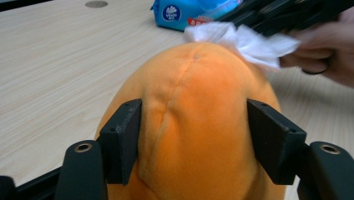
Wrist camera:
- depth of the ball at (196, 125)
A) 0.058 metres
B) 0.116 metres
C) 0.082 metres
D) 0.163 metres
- C)
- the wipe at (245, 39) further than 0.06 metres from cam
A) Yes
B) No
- A)
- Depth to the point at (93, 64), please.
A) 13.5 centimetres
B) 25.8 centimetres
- B)
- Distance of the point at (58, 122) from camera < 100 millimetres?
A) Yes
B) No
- B)
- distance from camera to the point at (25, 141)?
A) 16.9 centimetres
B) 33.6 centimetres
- A)
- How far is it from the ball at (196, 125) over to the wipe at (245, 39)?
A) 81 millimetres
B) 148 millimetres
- A)
